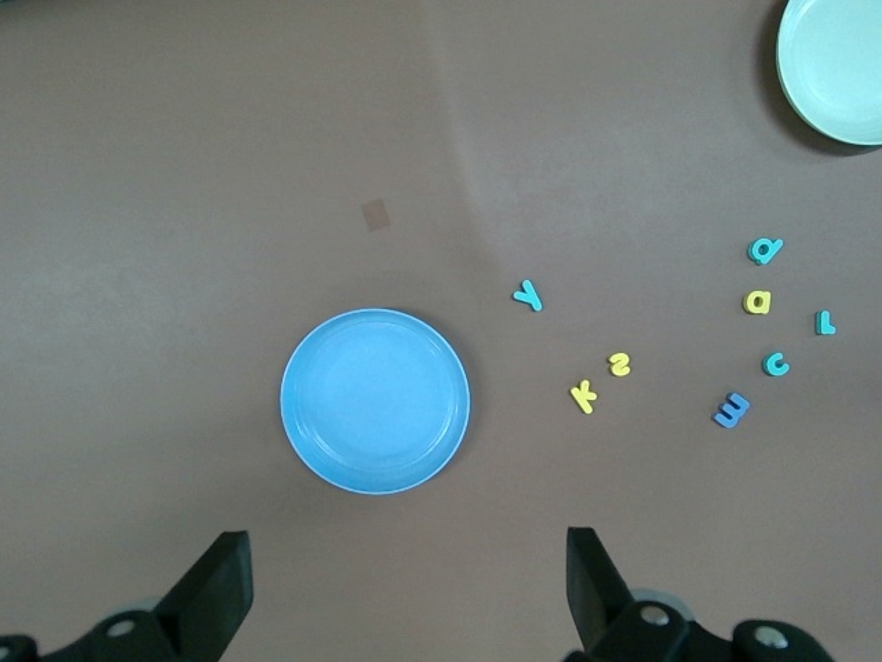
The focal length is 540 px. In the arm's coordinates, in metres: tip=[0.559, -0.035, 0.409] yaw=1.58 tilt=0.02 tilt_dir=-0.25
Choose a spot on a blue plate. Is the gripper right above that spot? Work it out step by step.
Blue plate: pixel (375, 400)
Spot straight below the gripper: (437, 355)
Offset right in the image ≈ -0.068 m
Offset up in the image ≈ -0.048 m
Image right, in the arm's axes = (cos(yaw), sin(yaw)) = (cos(1.58), sin(1.58)) = (-0.009, 1.000)
Image up, in the arm's axes = (-sin(yaw), cos(yaw)) = (-1.000, -0.009)
Move = offset right × image right + offset up × image up = -0.068 × (-0.009, 1.000) + (-0.048) × (-1.000, -0.009) = (0.049, -0.068) m
Goal = tip + move = (0.559, -0.035) + (0.049, -0.068) = (0.608, -0.103) m
Length of the move = √(0.049² + (-0.068)²) = 0.084 m
Lined up (within 0.02 m)? 0.084 ≥ 0.02, so no
